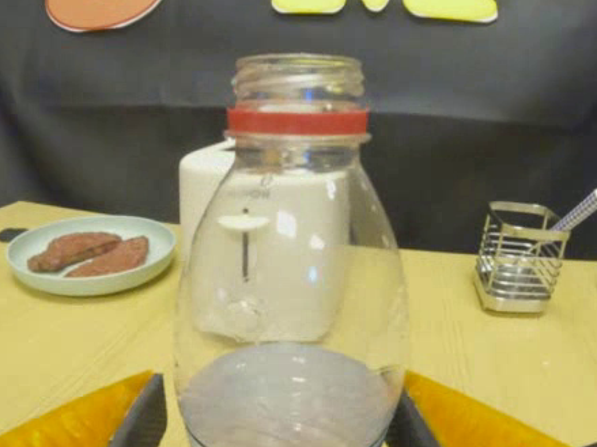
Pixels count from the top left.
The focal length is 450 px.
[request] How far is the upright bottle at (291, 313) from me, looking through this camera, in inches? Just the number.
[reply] 3.8
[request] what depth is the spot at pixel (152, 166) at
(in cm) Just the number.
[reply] 72.1
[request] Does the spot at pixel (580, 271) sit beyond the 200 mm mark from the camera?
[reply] Yes.
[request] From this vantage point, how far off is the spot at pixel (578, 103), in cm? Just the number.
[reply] 54.8
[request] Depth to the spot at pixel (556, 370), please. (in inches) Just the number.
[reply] 11.8
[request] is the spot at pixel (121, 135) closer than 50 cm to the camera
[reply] No.
